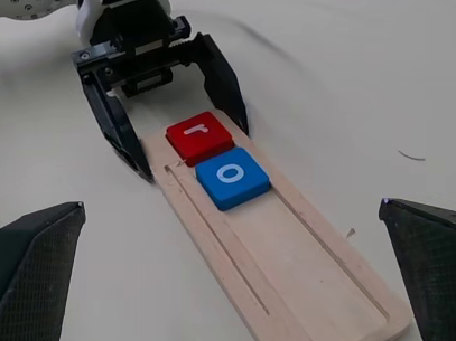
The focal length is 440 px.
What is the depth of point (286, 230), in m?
0.219
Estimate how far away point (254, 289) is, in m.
0.200
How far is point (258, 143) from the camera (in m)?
0.268
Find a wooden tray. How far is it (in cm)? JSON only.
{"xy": [313, 303], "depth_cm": 19.1}
